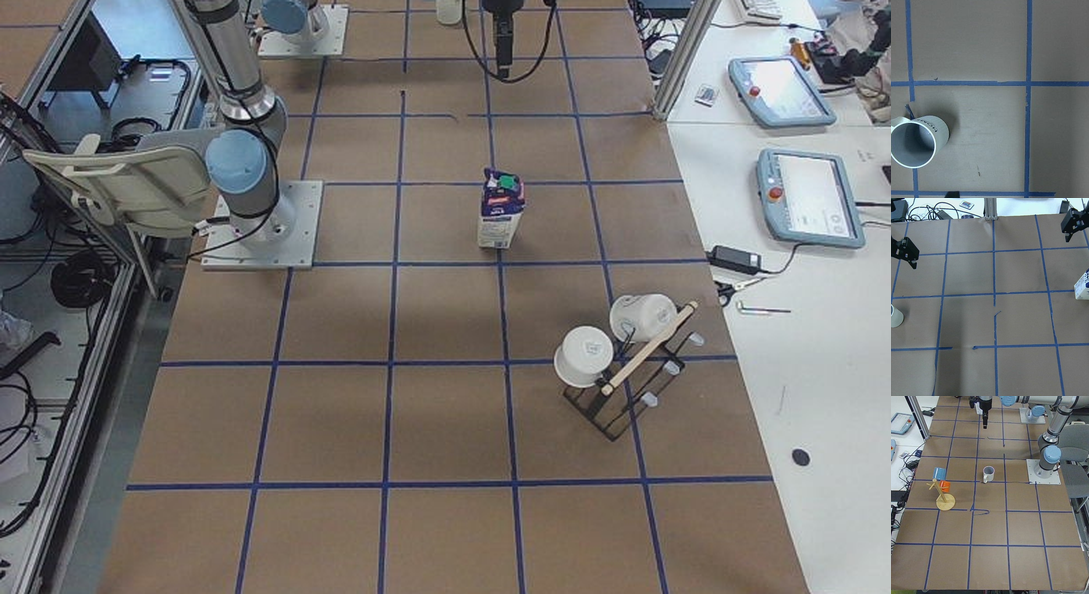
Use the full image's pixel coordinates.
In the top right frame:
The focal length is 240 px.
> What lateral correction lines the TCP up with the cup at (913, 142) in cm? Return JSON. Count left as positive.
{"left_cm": 21.5}
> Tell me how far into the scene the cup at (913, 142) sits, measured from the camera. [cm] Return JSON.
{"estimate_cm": 48.3}
